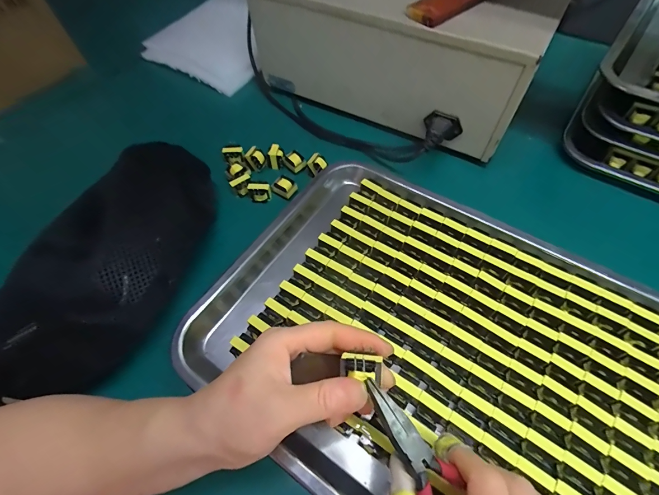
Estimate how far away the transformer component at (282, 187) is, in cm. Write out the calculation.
Edge pixels: (275, 180), (293, 194)
Real size ~ 2.7 cm
Apparent size = sqrt((293 - 275)**2 + (194 - 180)**2) = 23 px
Focal length ~ 330 px
Distance = focal length * real size / apparent size = 330 * 2.7 / 23 = 38.7 cm
